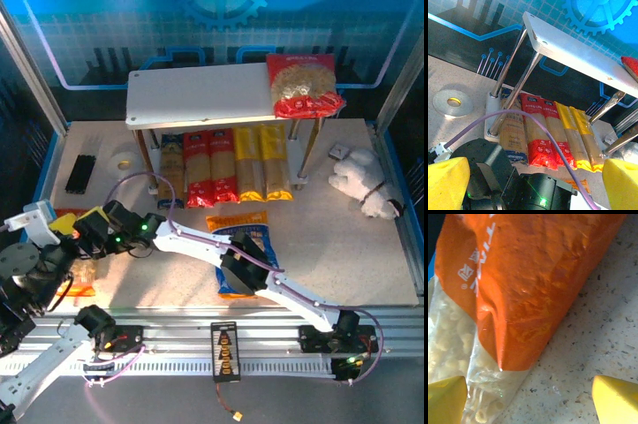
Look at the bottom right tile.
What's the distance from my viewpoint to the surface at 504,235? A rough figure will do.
9 cm
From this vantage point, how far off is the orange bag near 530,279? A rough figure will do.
9 cm
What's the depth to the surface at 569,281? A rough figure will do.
8 cm
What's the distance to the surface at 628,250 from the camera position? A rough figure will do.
10 cm
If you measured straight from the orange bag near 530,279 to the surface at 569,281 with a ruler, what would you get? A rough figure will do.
2 cm
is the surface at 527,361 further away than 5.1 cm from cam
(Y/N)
Y
